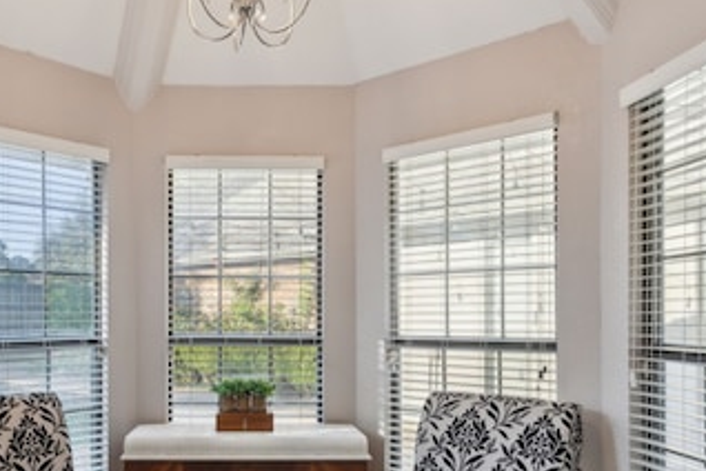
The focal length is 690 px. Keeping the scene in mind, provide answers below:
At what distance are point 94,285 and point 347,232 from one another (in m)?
1.46

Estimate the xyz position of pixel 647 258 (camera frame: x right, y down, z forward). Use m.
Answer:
(1.17, 0.12, 3.06)

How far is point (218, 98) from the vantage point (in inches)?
157

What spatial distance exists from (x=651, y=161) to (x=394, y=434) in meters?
1.83

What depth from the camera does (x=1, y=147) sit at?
3245mm

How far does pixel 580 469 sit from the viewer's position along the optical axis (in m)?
3.12

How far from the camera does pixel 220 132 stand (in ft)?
13.0

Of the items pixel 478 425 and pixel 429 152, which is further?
pixel 429 152

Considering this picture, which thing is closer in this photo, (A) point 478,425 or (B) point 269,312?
(A) point 478,425

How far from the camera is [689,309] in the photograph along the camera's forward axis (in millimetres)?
2808

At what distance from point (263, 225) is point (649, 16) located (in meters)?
2.04

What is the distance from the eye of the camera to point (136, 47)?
361cm

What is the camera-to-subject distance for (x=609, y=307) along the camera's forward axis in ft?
10.6

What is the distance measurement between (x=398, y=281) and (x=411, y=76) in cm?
110

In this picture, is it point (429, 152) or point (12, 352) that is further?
point (429, 152)

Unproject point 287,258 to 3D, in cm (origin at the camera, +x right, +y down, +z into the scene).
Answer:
(-39, 14, 399)

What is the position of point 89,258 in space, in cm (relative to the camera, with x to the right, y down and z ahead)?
(-144, 12, 359)

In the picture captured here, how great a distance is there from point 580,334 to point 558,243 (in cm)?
43

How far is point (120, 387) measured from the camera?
3.61 m

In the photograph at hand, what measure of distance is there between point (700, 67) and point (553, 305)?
1147mm

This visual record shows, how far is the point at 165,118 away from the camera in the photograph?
3.92 m
